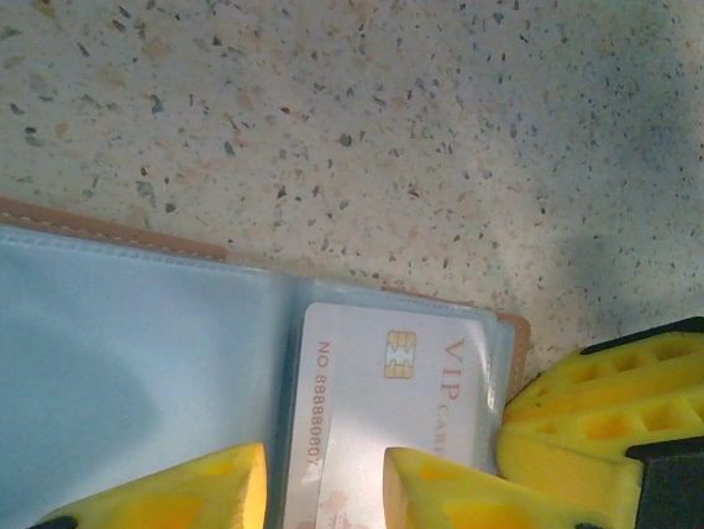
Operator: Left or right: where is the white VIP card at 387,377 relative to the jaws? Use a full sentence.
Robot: The white VIP card at 387,377 is positioned to the gripper's right.
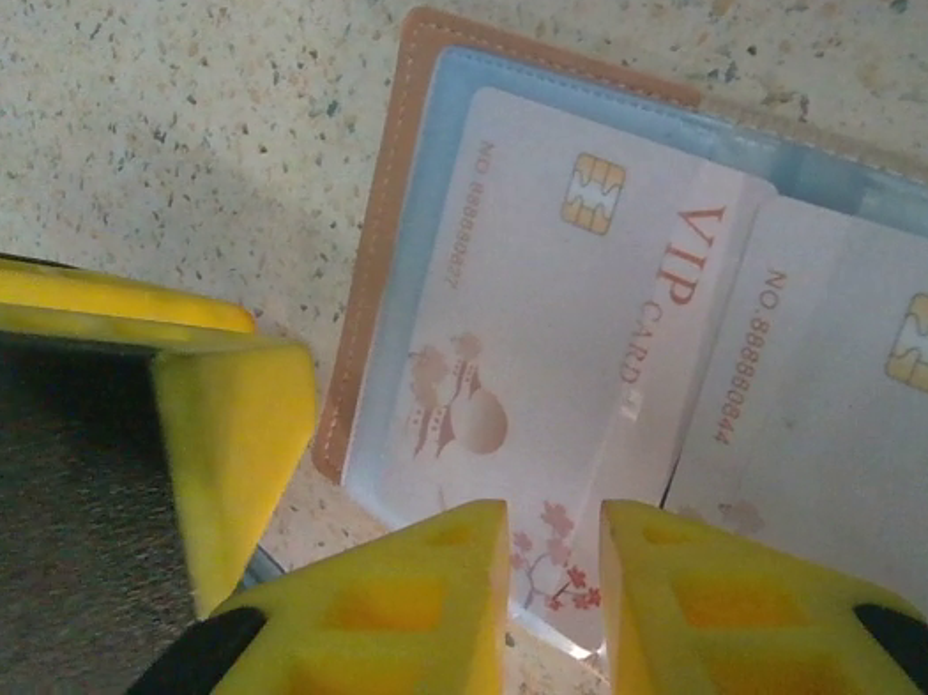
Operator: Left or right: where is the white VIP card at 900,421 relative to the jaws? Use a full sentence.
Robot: The white VIP card at 900,421 is positioned to the gripper's right.
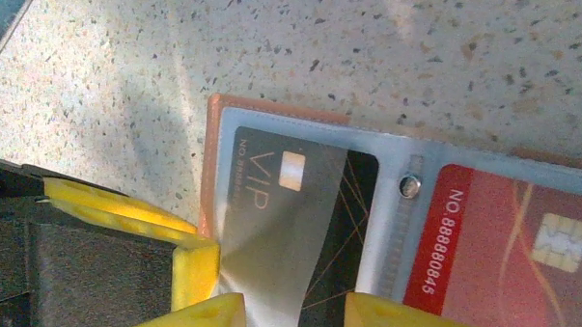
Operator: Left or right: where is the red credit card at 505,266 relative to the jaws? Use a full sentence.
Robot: The red credit card at 505,266 is positioned to the gripper's right.
